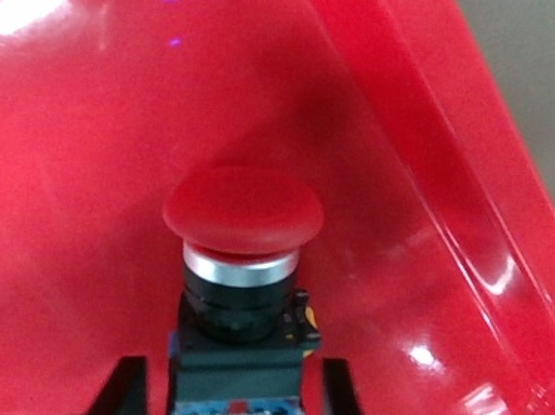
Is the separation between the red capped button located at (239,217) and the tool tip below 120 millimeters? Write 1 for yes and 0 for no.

1

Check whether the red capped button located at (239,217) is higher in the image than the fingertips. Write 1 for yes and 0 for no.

1

